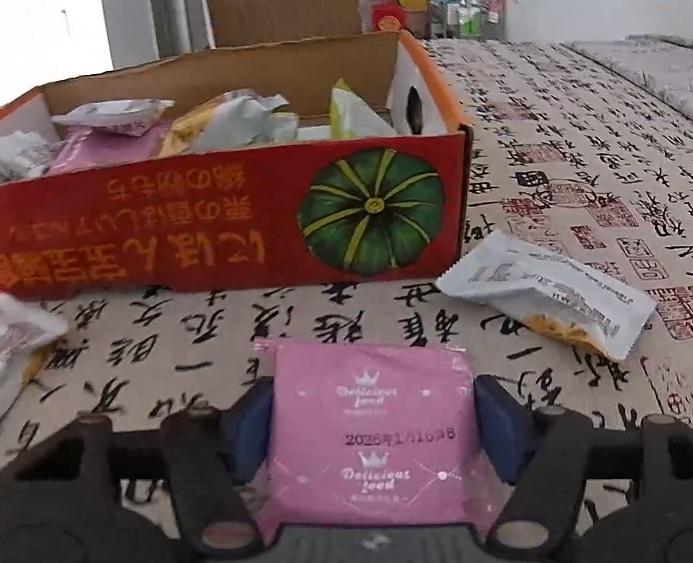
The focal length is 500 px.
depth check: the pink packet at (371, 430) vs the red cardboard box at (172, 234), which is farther The red cardboard box
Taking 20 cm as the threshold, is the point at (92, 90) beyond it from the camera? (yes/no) Yes
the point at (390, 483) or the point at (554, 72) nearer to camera The point at (390, 483)
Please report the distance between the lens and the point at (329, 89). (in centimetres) About 38.4 cm
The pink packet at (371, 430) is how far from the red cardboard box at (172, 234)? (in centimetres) About 13.1 cm
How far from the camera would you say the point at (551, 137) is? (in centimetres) About 35.1 cm
